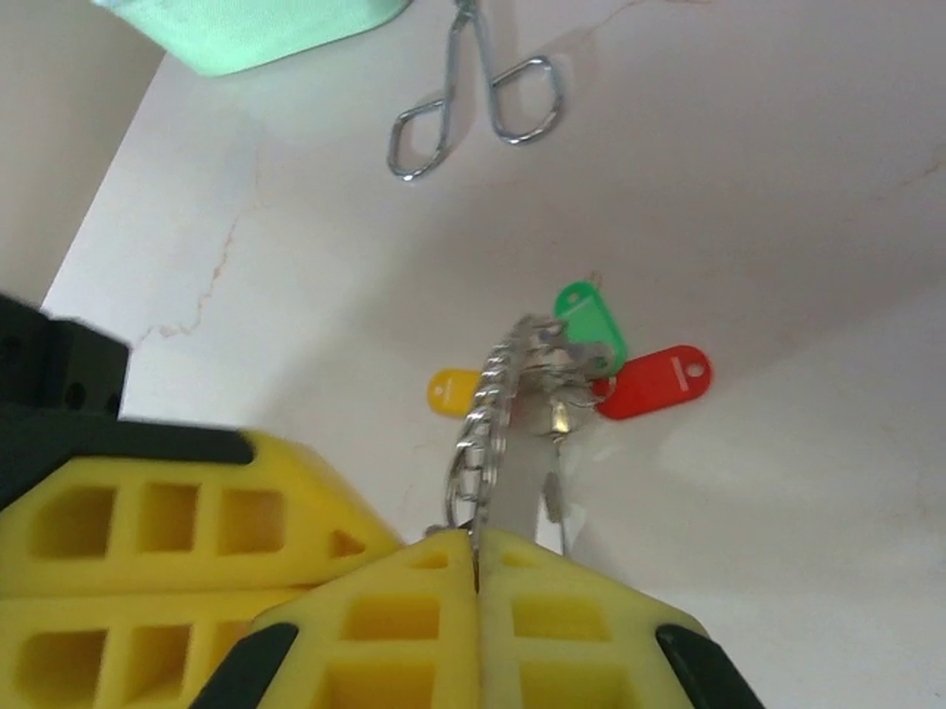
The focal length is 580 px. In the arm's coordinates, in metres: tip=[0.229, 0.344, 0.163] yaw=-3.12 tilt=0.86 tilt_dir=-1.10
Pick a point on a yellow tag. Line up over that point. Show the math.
Yellow tag: pixel (451, 387)
Spot straight below the gripper: (651, 543)
Gap right in the picture ≈ -0.086 m
Gap up in the picture ≈ 0.069 m
Picture right, in the arm's axes = (cos(yaw), sin(yaw)) = (cos(-3.12), sin(-3.12)) = (-1.000, -0.022)
Picture up, in the arm's axes = (-sin(yaw), cos(yaw)) = (0.022, -1.000)
Move = gap right * picture right + gap up * picture up = -0.086 * (-1.000, -0.022) + 0.069 * (0.022, -1.000) = (0.088, -0.067) m
New position = tip + move = (0.229, 0.344) + (0.088, -0.067) = (0.317, 0.277) m
Distance to move = sqrt(0.088^2 + (-0.067)^2) = 0.111 m
Lined up already (within 0.02 m)? 0.111 >= 0.02, so no
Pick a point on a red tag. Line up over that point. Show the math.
Red tag: pixel (674, 375)
Spot straight below the gripper: (651, 543)
Gap right in the picture ≈ 0.014 m
Gap up in the picture ≈ 0.064 m
Picture right, in the arm's axes = (cos(yaw), sin(yaw)) = (cos(-3.12), sin(-3.12)) = (-1.000, -0.022)
Picture up, in the arm's axes = (-sin(yaw), cos(yaw)) = (0.022, -1.000)
Move = gap right * picture right + gap up * picture up = 0.014 * (-1.000, -0.022) + 0.064 * (0.022, -1.000) = (-0.013, -0.064) m
New position = tip + move = (0.229, 0.344) + (-0.013, -0.064) = (0.216, 0.280) m
Distance to move = sqrt((-0.013)^2 + (-0.064)^2) = 0.065 m
Lined up already (within 0.02 m)? 0.065 >= 0.02, so no
